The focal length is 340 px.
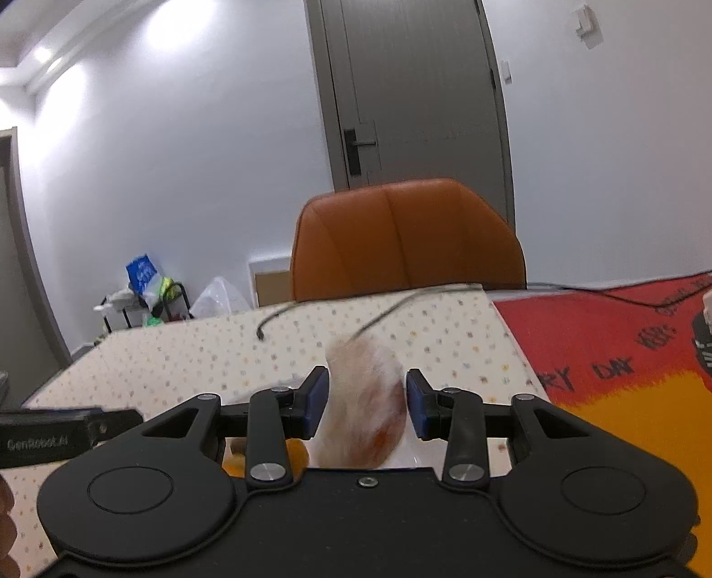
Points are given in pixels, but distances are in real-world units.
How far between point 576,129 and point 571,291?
796 mm

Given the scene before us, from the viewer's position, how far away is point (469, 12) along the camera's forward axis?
124.2 cm

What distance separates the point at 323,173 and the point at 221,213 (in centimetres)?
60.5

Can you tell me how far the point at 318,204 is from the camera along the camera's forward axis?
0.642 m

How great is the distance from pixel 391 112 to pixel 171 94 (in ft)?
4.157

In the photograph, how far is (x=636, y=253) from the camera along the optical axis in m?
0.670

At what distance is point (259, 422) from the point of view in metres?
0.077

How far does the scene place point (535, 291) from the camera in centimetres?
44.9

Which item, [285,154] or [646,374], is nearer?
[646,374]

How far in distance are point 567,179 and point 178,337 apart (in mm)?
1249

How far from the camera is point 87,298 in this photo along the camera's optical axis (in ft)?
6.563

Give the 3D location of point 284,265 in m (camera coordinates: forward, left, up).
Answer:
(1.766, 0.376, 0.127)

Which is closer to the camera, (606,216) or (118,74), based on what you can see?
(606,216)

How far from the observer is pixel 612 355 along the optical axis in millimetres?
275

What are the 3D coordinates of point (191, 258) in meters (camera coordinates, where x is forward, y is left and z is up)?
(1.823, 0.970, 0.183)

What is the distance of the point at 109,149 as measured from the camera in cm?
162.2

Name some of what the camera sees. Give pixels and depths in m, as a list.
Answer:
- plastic-wrapped pale orange fruit (363, 380): 0.135 m

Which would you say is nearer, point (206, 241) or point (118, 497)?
point (118, 497)
